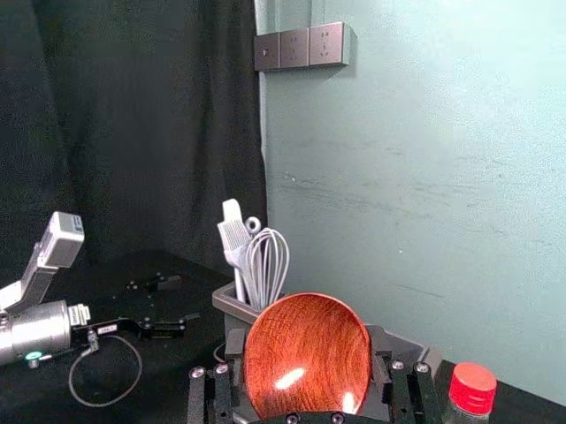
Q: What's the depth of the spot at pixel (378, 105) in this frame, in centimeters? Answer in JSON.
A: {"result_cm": 80}
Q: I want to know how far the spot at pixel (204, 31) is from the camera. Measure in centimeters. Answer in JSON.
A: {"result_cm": 85}
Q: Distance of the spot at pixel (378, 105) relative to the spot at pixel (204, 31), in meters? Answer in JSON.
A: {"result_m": 0.46}
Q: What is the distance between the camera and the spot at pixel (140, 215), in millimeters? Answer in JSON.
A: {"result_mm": 882}
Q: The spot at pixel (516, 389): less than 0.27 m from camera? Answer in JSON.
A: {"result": false}
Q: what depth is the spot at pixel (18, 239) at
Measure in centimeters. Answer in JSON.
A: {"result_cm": 71}
